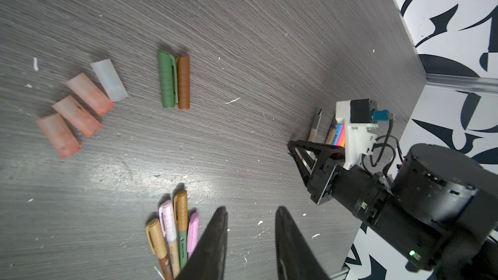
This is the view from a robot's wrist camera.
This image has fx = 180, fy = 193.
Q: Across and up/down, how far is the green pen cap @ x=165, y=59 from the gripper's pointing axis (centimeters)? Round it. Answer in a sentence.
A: You'd move 9 cm to the left and 5 cm up.
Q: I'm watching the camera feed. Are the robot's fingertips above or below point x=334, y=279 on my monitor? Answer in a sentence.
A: The robot's fingertips appear above point x=334, y=279 in the image.
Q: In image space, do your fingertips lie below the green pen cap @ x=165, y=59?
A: Yes.
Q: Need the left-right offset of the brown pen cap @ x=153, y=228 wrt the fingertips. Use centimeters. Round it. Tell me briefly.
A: Best guess: 12 cm to the left.
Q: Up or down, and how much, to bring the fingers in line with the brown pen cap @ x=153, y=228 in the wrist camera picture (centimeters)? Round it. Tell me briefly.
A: 14 cm down in the wrist view.
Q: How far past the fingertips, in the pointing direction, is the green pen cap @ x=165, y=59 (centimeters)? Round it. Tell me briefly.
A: Roughly 13 cm ahead of the tips.
